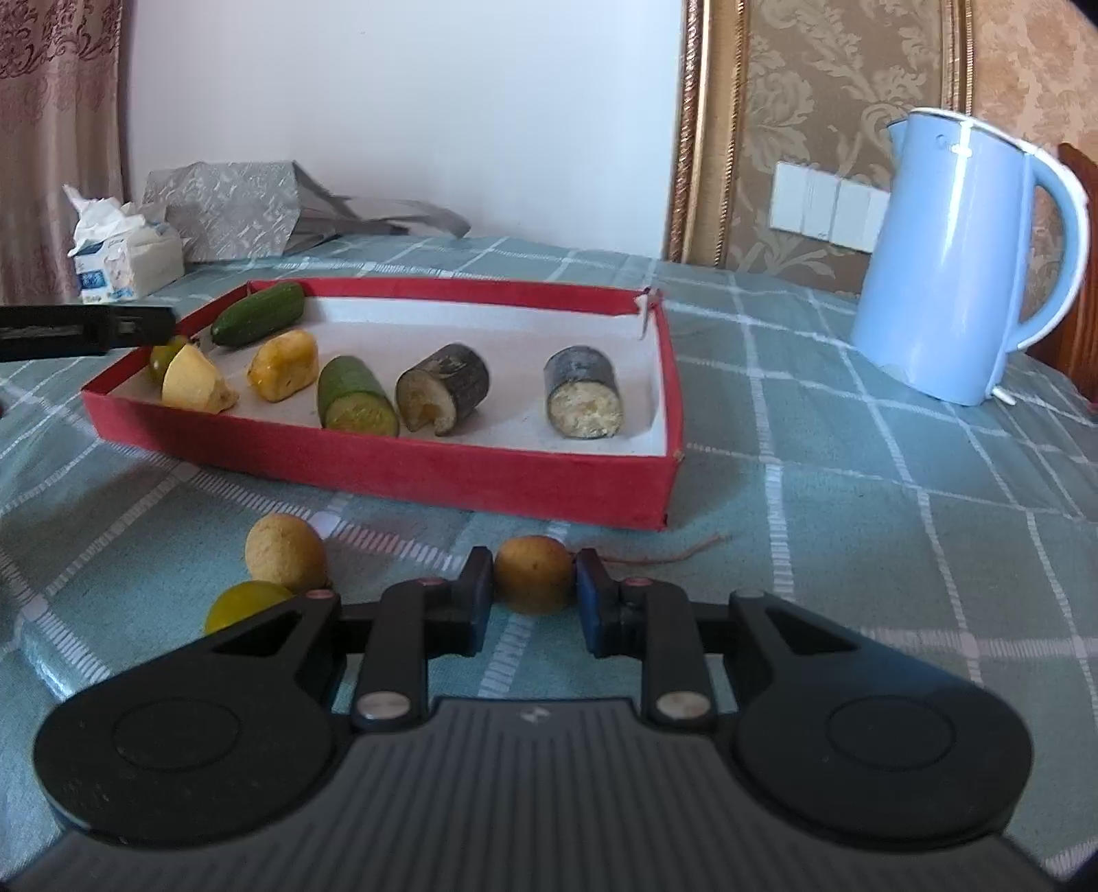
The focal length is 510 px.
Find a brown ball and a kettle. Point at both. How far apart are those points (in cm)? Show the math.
Brown ball: pixel (533, 573), depth ≈ 13.2 cm
Kettle: pixel (953, 261), depth ≈ 28.0 cm
Gap across the image ≈ 36.8 cm
Depth gap = 28.0 - 13.2 = 14.8 cm
Straight-line distance = √(gap across the image² + depth gap²) = √(36.8² + 14.8²) = 39.7 cm
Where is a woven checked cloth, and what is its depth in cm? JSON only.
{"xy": [858, 480], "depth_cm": 22.6}
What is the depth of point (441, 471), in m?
0.19
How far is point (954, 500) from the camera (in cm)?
21.0
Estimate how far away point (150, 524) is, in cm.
17.8
